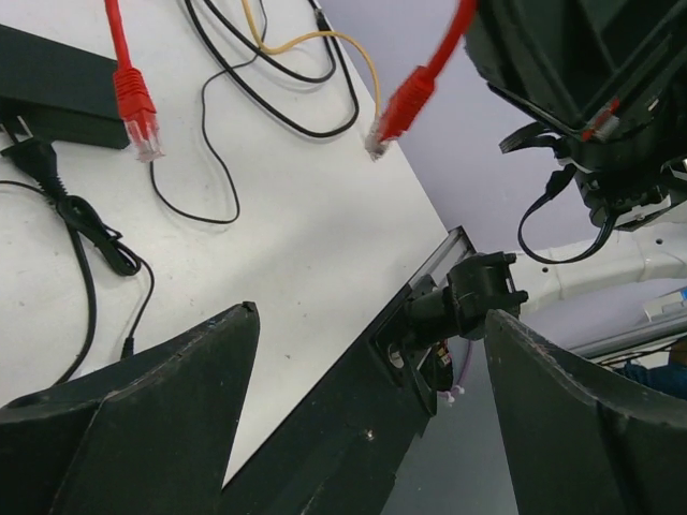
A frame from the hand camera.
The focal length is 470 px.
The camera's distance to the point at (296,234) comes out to 50.0 cm.
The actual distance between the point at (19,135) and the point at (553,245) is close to 73.5 cm.
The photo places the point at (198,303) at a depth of 37.9 cm.
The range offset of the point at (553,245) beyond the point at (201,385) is 66.4 cm.
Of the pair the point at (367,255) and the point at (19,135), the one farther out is the point at (367,255).
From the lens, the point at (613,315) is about 78.3 cm away.
